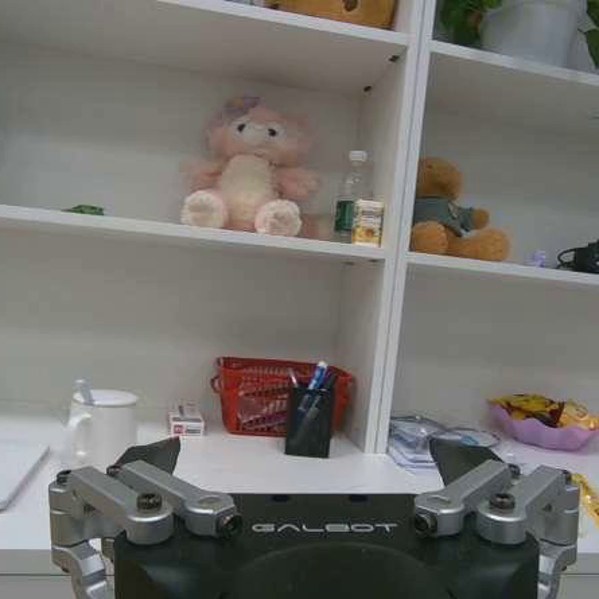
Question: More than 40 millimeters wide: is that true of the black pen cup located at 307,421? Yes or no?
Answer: Yes

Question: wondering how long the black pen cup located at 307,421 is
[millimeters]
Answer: Around 106 millimeters

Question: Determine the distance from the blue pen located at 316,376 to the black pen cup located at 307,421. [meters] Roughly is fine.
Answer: Around 0.09 meters

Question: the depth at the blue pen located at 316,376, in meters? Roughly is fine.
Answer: Around 0.89 meters

